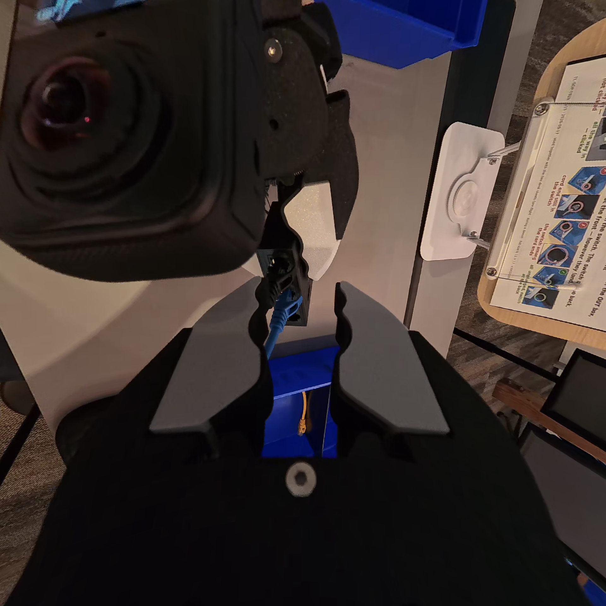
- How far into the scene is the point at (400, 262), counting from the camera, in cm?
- about 46.9 cm
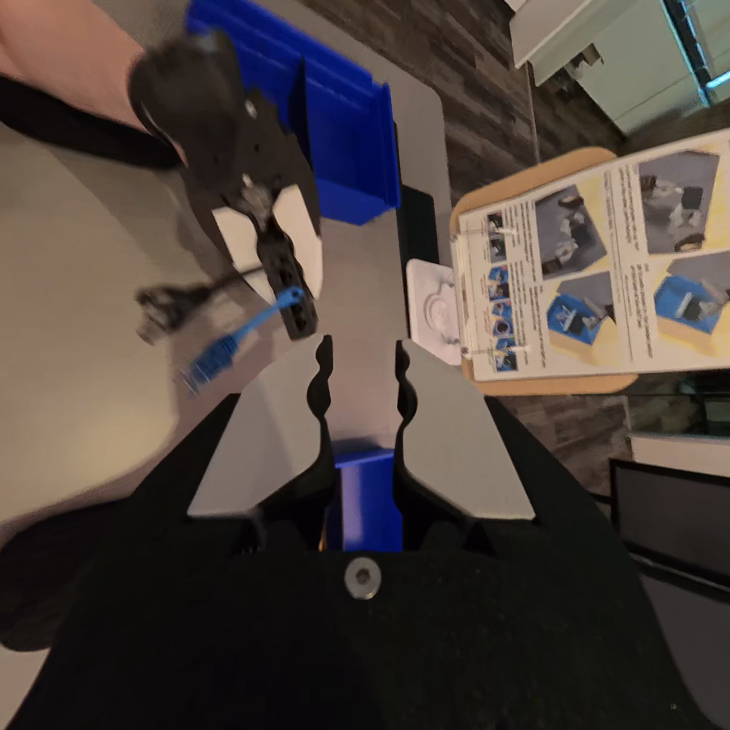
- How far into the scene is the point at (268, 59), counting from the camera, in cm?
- about 45.0 cm
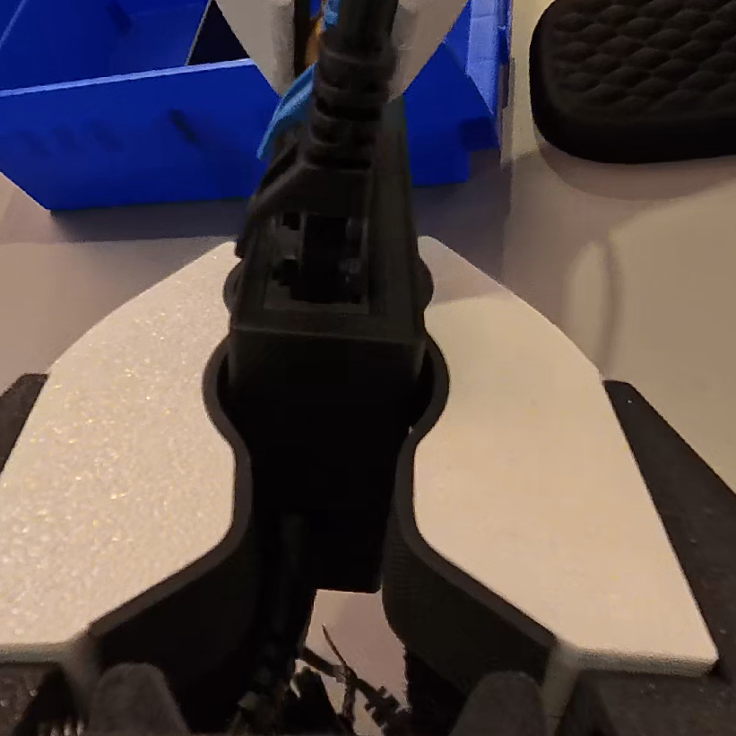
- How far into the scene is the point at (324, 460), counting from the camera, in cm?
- about 9.8 cm
